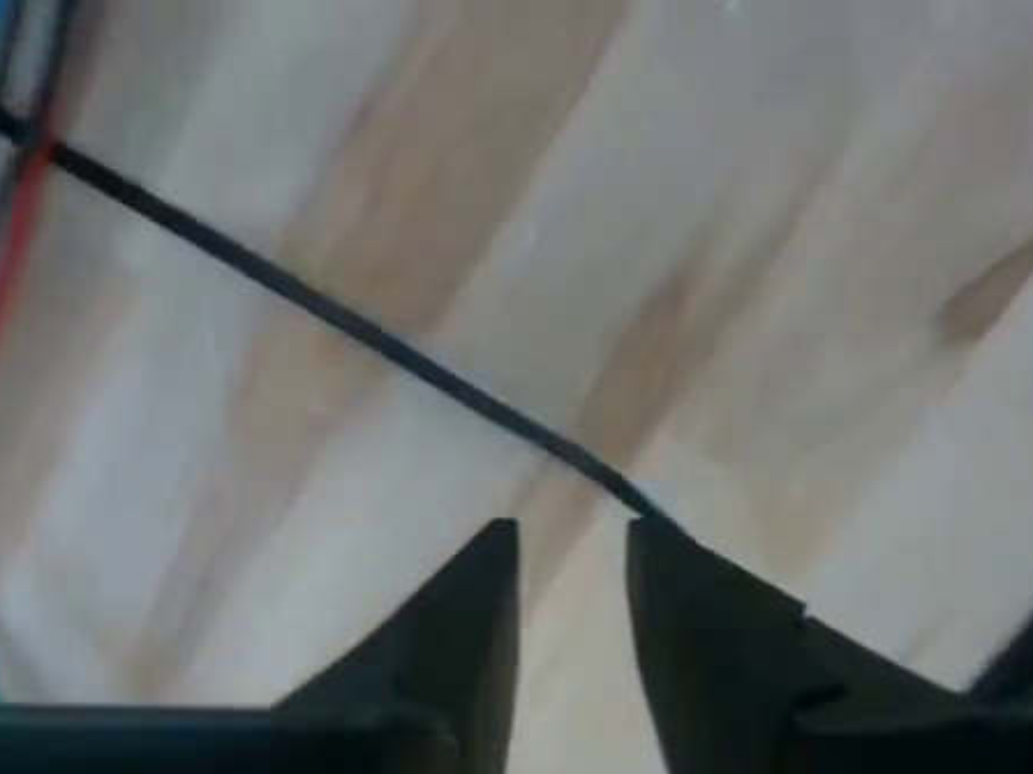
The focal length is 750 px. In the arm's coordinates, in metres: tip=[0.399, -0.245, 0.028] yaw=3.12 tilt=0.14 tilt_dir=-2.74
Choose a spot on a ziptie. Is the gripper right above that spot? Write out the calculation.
Ziptie: at (331, 322)
Going straight down, the gripper lands at: (535, 485)
Error right in the image ~ -0.034 m
Error up in the image ~ 0.030 m
Image right, in the arm's axes = (cos(yaw), sin(yaw)) = (cos(3.12), sin(3.12)) = (-1.000, 0.022)
Image up, in the arm's axes = (-sin(yaw), cos(yaw)) = (-0.022, -1.000)
Move = error right * image right + error up * image up = -0.034 * (-1.000, 0.022) + 0.030 * (-0.022, -1.000) = (0.033, -0.031) m
New position = tip + move = (0.399, -0.245) + (0.033, -0.031) = (0.432, -0.276) m
Distance to move = sqrt(0.033**2 + (-0.031)**2) = 0.045 m
Lined up (within 0.02 m)? 0.045 >= 0.02, so no
